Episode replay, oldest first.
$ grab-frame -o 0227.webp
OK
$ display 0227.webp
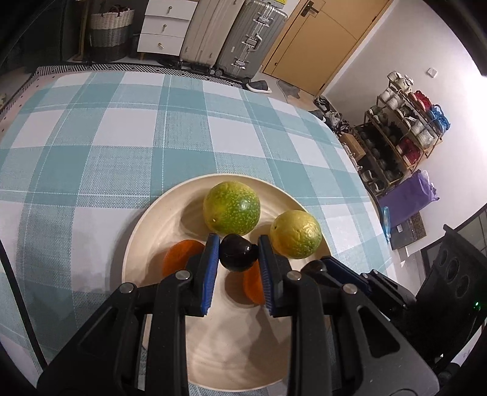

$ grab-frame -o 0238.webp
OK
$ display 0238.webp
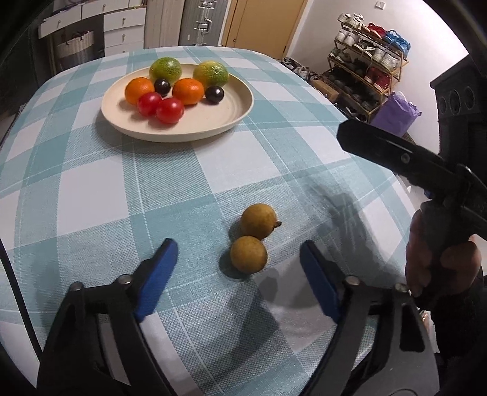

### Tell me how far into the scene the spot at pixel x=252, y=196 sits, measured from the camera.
~0.186 m.

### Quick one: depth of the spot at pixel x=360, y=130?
~0.093 m.

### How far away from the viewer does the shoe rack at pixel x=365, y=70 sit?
~1.205 m.

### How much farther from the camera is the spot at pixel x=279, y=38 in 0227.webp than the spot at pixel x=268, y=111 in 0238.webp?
1.294 m.

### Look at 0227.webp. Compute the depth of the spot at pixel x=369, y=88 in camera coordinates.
~1.678 m.

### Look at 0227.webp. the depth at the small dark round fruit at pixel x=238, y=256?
~0.115 m.

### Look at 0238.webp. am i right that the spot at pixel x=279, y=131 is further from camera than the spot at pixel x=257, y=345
Yes.

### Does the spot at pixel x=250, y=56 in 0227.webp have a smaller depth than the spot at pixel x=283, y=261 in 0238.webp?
No.

